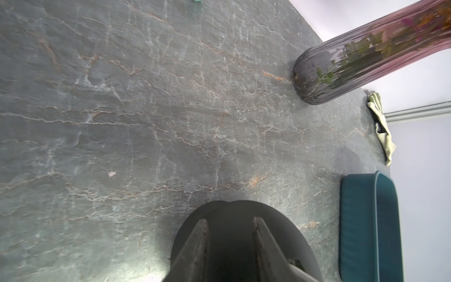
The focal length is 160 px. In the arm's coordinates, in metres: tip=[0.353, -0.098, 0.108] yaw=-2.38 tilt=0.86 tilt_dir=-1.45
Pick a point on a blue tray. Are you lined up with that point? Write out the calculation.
Blue tray: at (370, 232)
Spot straight below the gripper: (178, 203)
Error right in the image ~ 0.341 m
Error up in the image ~ -0.075 m
Image right, in the arm's axes = (cos(yaw), sin(yaw)) = (cos(-2.38), sin(-2.38)) = (-0.724, -0.690)
Image up, in the arm's axes = (-sin(yaw), cos(yaw)) = (0.690, -0.724)
Move = error right * image right + error up * image up = 0.341 * (-0.724, -0.690) + (-0.075) * (0.690, -0.724) = (-0.299, -0.181) m
New position = tip + move = (0.353, -0.098) + (-0.299, -0.181) = (0.054, -0.279) m
Distance to move = sqrt((-0.299)**2 + (-0.181)**2) = 0.350 m
Lined up (within 0.02 m)? 0.350 >= 0.02, so no
